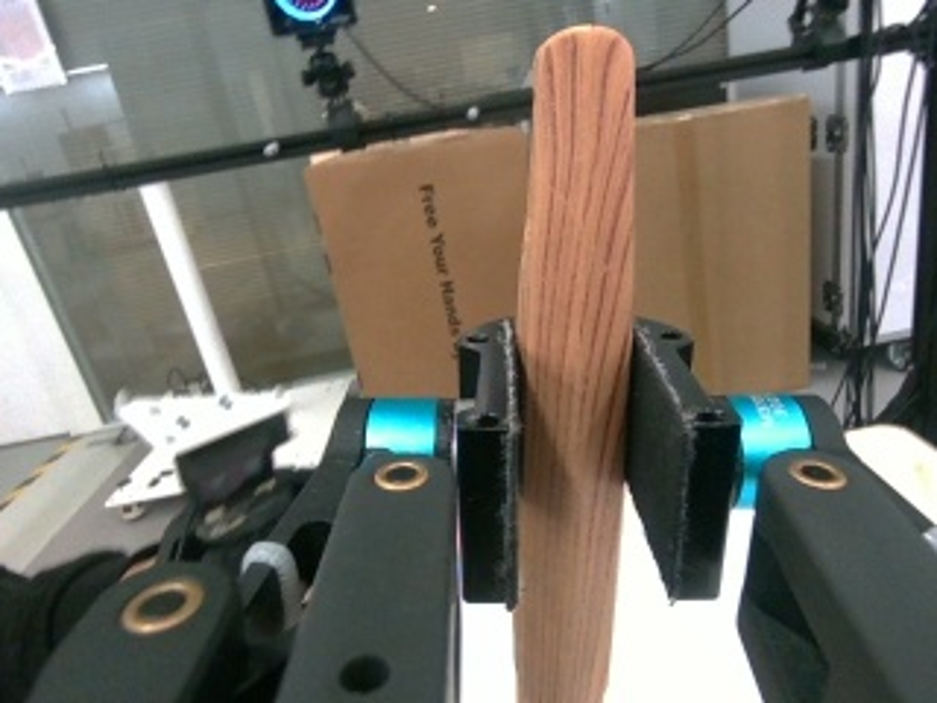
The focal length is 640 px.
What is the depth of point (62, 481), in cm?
228.8
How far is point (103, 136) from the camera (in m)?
2.341
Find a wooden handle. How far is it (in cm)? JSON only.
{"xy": [575, 311], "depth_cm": 9.0}
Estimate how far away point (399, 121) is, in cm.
107.0
